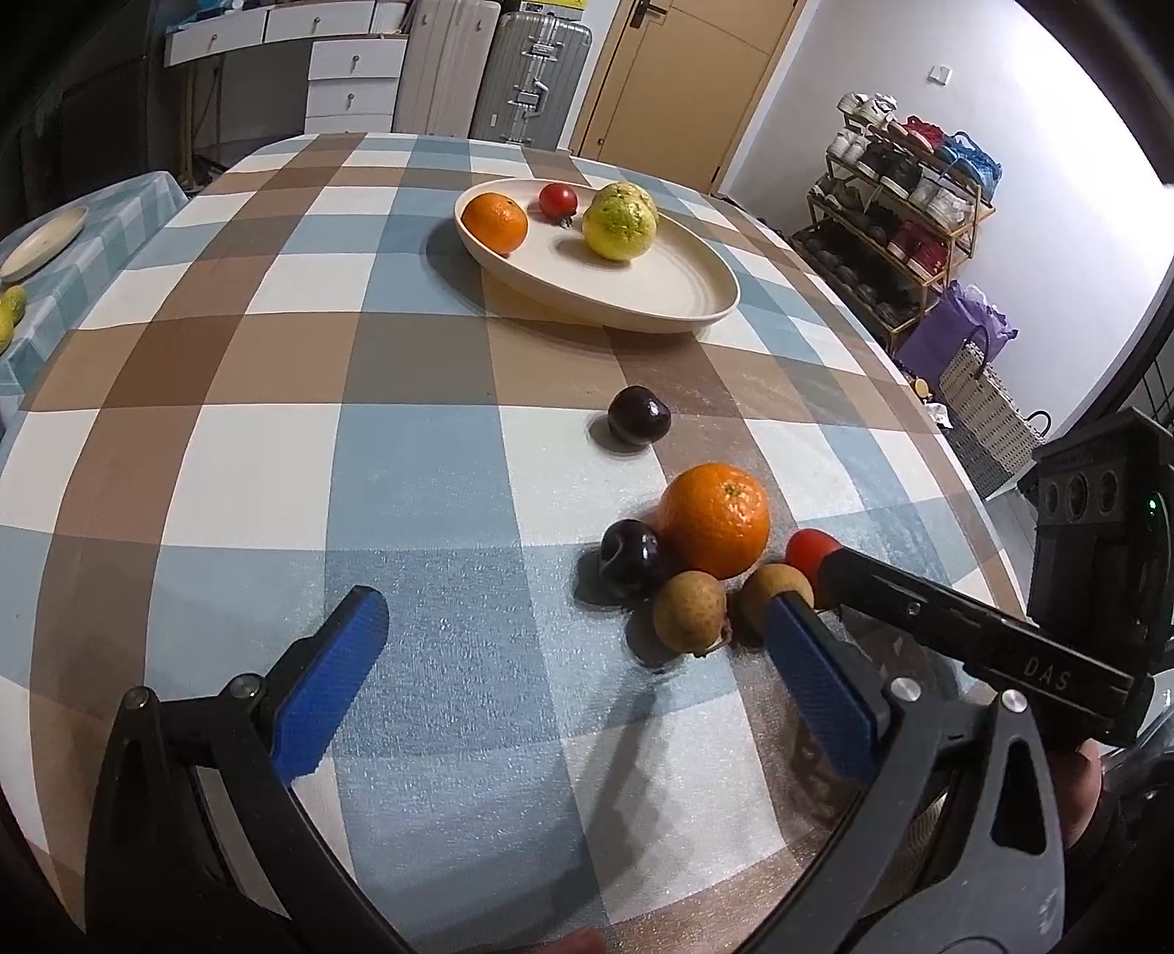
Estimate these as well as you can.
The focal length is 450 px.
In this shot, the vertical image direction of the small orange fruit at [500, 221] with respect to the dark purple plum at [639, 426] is up.
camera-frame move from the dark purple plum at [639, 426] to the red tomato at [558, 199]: 3.9 cm left, 18.5 cm up and 12.1 cm forward
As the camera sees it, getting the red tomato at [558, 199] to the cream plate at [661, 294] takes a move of 7.1 cm right, 8.7 cm down and 1.7 cm back.
